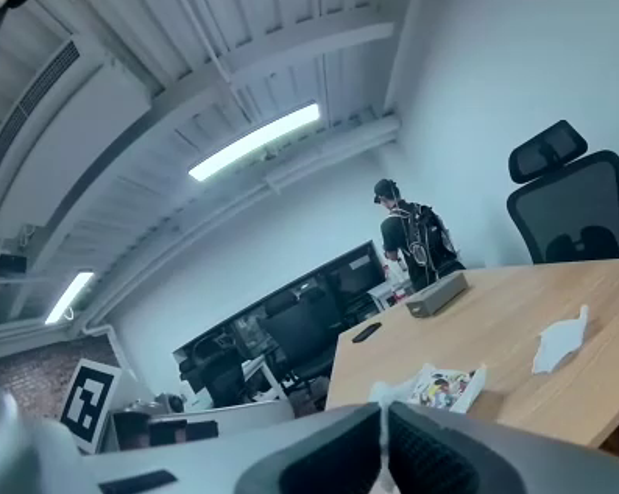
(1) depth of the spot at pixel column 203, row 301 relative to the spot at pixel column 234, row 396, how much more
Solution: approximately 2.09 meters
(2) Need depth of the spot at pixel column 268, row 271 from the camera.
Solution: approximately 3.44 meters
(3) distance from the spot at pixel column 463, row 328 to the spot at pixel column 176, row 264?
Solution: approximately 4.09 meters
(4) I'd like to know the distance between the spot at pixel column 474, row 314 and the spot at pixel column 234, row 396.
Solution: approximately 1.64 meters
